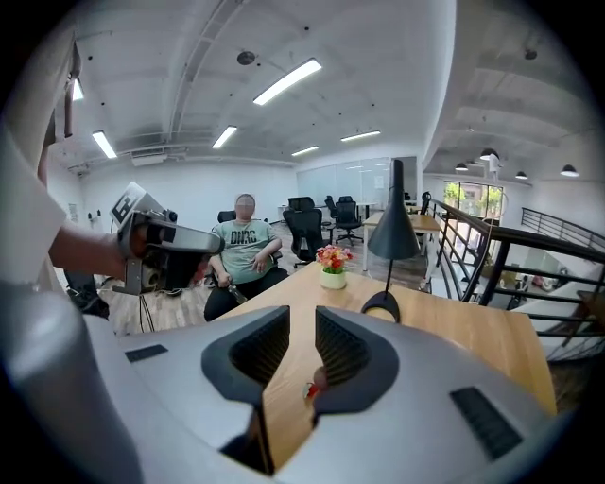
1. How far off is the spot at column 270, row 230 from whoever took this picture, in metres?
~1.350 metres
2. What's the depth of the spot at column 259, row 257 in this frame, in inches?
~43.0 inches
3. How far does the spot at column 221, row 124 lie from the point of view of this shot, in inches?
~120.4 inches
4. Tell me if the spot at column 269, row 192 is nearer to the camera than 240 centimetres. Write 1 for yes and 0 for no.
0
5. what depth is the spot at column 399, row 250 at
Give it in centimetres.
~29.8 centimetres
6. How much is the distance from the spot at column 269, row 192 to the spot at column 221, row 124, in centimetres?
~312.3 centimetres
